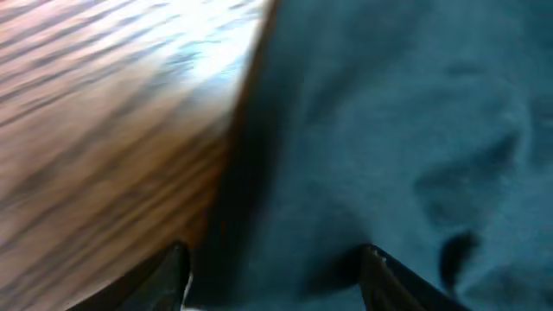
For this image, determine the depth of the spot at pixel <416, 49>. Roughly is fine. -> 11 centimetres
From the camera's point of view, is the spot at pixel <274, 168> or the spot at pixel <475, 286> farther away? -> the spot at pixel <475, 286>
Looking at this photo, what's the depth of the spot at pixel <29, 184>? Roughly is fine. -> 8 centimetres
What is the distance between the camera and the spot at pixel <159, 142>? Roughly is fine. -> 9 centimetres
